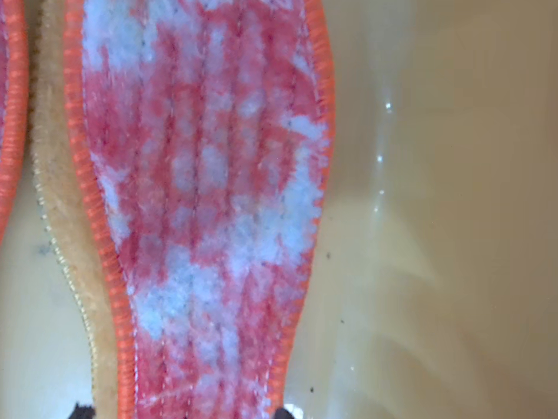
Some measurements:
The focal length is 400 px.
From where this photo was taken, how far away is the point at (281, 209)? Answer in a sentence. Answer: The z-distance from the camera to the point at (281, 209) is 114mm.
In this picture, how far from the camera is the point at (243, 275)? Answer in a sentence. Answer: From the viewpoint of this photo, the point at (243, 275) is 116mm away.
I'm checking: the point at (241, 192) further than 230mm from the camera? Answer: No
